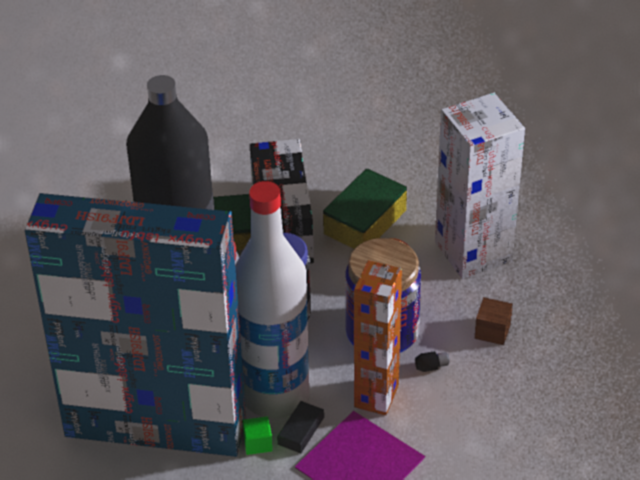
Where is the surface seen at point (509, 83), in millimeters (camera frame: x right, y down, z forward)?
(252, -208, 2214)

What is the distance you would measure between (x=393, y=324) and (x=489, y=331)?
0.181 meters

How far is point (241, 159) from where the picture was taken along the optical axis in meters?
2.114

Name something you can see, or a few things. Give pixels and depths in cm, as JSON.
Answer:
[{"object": "cube", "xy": [257, 435], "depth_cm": 176.1}, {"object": "box", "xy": [478, 184], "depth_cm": 185.9}]

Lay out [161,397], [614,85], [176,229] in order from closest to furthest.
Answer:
[176,229] → [161,397] → [614,85]

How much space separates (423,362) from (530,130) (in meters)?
0.439

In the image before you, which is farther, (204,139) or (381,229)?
(381,229)

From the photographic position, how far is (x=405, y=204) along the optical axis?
203.0 centimetres

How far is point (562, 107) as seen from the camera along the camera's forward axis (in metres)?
2.177

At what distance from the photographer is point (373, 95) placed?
7.220ft

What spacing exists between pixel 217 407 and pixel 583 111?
2.364 ft

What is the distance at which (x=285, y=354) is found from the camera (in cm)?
174.4

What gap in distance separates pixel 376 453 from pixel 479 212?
30.9 cm

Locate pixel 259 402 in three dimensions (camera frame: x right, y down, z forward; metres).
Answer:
(-0.065, 0.175, 1.800)

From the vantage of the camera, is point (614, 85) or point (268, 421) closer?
point (268, 421)

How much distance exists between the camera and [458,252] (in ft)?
6.371

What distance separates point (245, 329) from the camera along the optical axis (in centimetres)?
172.7

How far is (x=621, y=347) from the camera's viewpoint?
6.164ft
